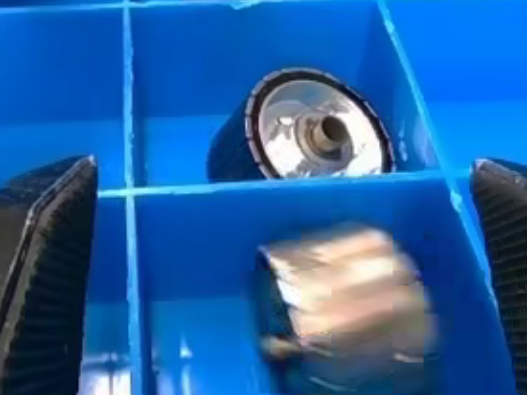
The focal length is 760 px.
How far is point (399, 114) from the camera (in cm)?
14.4
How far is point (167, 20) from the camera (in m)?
0.151
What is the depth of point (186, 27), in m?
0.152
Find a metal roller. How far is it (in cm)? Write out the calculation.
Position in the image: (343, 307)
Endpoints: (269, 361), (434, 319)
Apparent size = sqrt((434 - 269)**2 + (361 - 319)**2) = 170 px
Physical size ~ 2.7 cm
Depth = focal length * physical size / apparent size = 760 * 2.7 / 170 = 12.1 cm
